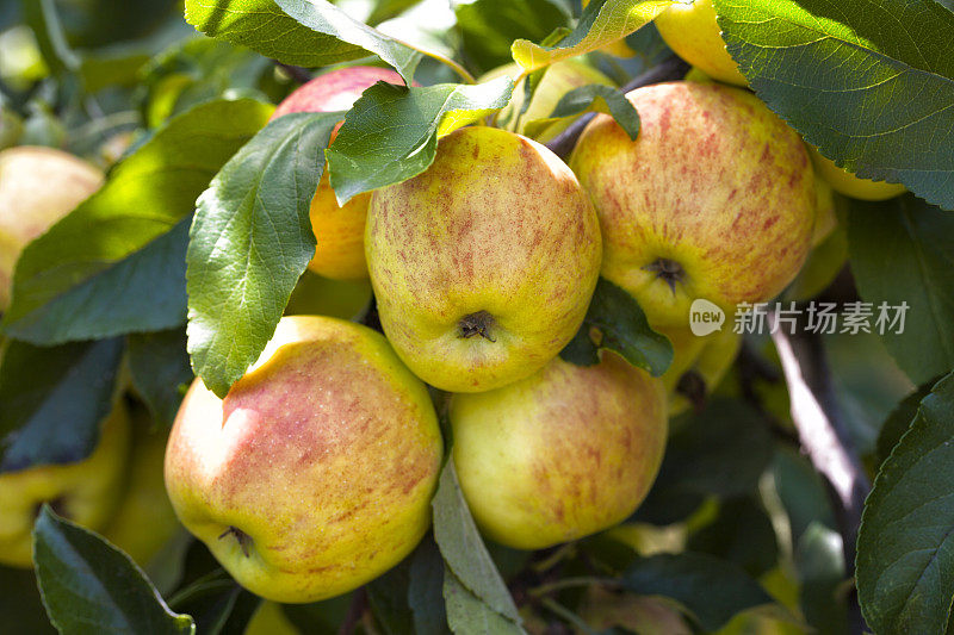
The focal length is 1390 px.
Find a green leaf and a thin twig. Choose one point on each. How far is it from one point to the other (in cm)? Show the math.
Green leaf: pixel (253, 244), depth ≈ 36.3 cm
Thin twig: pixel (638, 82), depth ≈ 41.3 cm
Offset across the image ≈ 11.8 cm
Depth offset = 41.3 - 36.3 = 5.0 cm
Total distance = √(offset across the image² + depth offset²) = √(11.8² + 5.0²) = 12.8 cm
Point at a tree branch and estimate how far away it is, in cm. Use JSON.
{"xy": [824, 439], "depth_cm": 49.4}
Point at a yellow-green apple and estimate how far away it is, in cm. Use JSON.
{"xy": [309, 464], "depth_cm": 36.2}
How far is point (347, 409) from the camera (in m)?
0.369
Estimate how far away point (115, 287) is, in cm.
43.4
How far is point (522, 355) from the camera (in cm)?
36.3
